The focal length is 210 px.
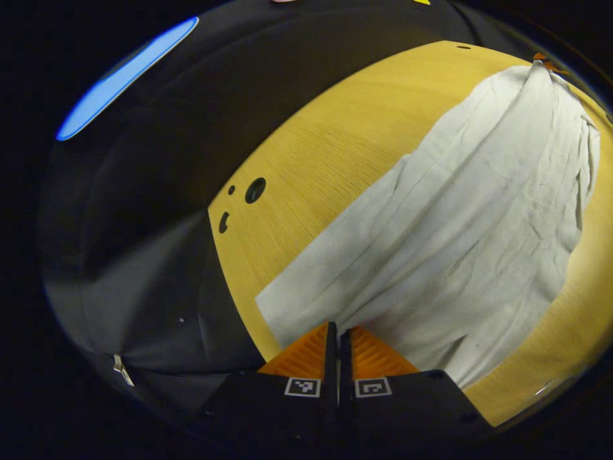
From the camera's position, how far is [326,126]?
33.5cm

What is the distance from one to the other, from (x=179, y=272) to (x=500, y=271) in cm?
58.4

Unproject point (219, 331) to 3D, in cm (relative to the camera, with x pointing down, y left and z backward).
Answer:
(29.3, 23.7, -43.8)

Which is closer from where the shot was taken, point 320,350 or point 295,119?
point 320,350

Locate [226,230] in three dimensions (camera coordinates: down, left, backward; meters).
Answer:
(0.002, 0.161, -0.386)

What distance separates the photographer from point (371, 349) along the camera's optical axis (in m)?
0.101

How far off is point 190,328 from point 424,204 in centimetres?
58.0

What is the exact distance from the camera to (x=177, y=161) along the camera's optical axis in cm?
32.0

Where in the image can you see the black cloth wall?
(142, 191)

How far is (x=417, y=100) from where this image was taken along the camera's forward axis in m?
0.240

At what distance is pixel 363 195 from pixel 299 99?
1.127 feet

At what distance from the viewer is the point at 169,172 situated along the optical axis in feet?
1.071

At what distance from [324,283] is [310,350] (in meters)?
0.102

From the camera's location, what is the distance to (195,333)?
1.367ft

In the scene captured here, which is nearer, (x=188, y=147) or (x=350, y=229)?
(x=350, y=229)

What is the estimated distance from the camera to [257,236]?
0.312 metres

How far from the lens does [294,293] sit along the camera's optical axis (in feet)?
0.723

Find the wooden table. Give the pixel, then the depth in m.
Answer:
(327, 154), 0.295 m

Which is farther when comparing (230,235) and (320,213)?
(230,235)
